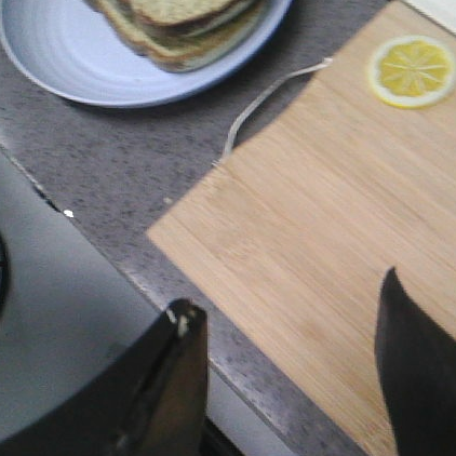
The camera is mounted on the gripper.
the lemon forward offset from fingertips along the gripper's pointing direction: 26 centimetres
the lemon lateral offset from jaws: right: 8 centimetres
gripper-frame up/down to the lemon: up: 2 centimetres
